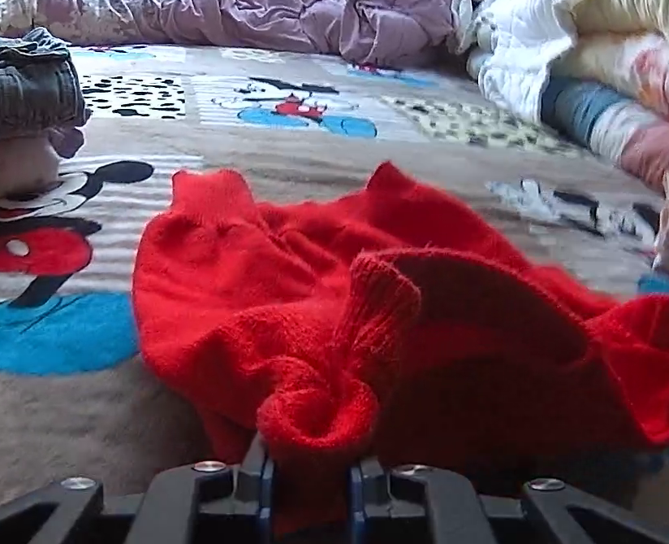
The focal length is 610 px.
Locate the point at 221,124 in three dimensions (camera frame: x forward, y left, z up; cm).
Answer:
(70.5, 13.5, 17.8)

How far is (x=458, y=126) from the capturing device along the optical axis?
2.903 feet

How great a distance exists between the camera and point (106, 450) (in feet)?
0.760

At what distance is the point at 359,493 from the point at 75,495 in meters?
0.049

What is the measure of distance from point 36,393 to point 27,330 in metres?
0.054

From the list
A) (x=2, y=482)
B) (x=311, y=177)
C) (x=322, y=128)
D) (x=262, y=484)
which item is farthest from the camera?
(x=322, y=128)

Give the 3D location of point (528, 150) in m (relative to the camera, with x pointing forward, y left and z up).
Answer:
(0.840, -0.282, 0.179)

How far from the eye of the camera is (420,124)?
0.858m

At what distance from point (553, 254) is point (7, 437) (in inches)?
17.26

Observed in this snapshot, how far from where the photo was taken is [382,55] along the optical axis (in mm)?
1355

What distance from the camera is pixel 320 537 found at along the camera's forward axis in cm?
20.9

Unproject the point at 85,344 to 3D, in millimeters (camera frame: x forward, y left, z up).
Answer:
(291, 127, -36)

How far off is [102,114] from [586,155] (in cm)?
70.0

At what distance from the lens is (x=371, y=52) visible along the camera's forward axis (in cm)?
134.5

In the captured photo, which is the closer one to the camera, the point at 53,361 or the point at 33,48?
the point at 53,361

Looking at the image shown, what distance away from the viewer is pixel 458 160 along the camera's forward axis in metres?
0.718

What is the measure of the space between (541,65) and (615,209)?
0.485 m

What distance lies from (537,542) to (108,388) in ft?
0.747

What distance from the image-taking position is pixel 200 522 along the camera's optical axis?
0.090 meters

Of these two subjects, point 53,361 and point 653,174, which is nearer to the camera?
point 53,361

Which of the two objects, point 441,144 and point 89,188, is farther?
point 441,144

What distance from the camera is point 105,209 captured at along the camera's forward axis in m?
0.439

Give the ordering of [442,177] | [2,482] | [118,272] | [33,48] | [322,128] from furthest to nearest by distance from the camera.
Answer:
[322,128], [442,177], [33,48], [118,272], [2,482]
